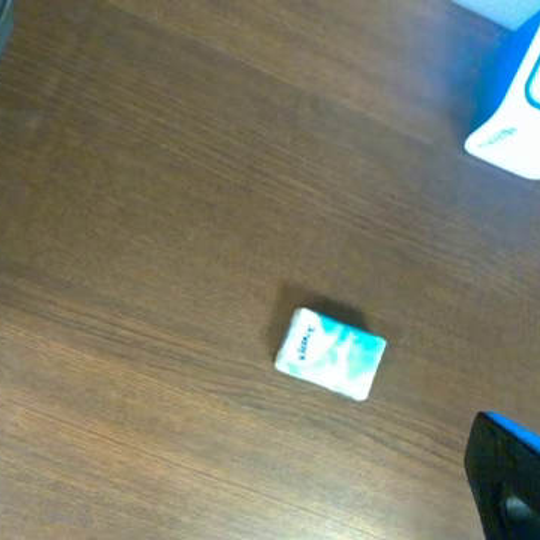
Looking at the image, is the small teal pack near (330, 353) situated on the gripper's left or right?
Confirmed: right.
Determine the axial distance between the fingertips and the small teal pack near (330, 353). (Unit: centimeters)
The small teal pack near (330, 353) is 24.5 cm ahead.
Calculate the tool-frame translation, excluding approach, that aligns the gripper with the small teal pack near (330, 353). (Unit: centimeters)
In the gripper's frame, pointing the fingers straight at the small teal pack near (330, 353) calls for a shift of 7.9 cm right and 15.5 cm down.
